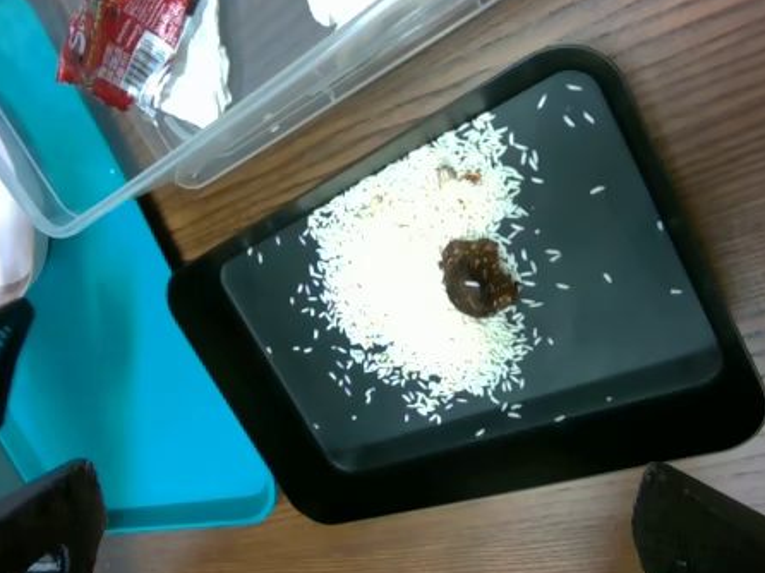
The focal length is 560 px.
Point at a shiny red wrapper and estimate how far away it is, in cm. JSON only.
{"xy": [120, 43], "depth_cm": 27.8}
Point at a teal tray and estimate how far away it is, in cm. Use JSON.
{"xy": [117, 404], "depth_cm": 45.6}
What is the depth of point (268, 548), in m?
0.450
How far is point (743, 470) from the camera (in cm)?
28.0
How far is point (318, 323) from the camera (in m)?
0.346
